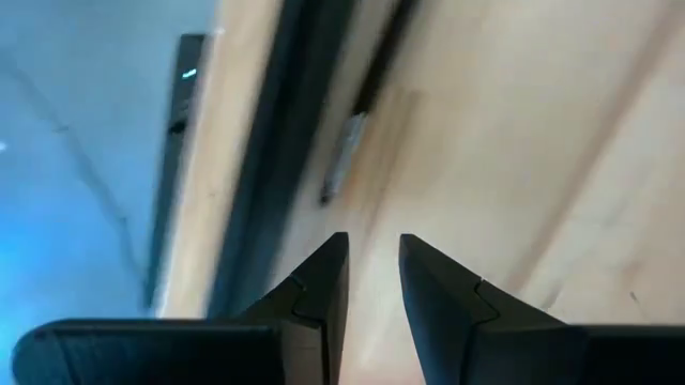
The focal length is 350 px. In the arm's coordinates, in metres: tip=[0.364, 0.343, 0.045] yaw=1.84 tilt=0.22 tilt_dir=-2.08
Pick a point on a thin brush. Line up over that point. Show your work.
Thin brush: at (345, 158)
Spot straight below the gripper: (380, 237)
Error right in the image ≈ -0.013 m
Error up in the image ≈ 0.028 m
Image right, in the arm's axes = (cos(yaw), sin(yaw)) = (cos(1.84), sin(1.84)) = (-0.266, 0.964)
Image up, in the arm's axes = (-sin(yaw), cos(yaw)) = (-0.964, -0.266)
Move = error right * image right + error up * image up = -0.013 * (-0.266, 0.964) + 0.028 * (-0.964, -0.266) = (-0.024, -0.020) m
New position = tip + move = (0.364, 0.343) + (-0.024, -0.020) = (0.340, 0.323) m
Length of the move = sqrt((-0.024)^2 + (-0.020)^2) = 0.031 m
Lined up before moving (within 0.02 m)? 0.031 >= 0.02, so no
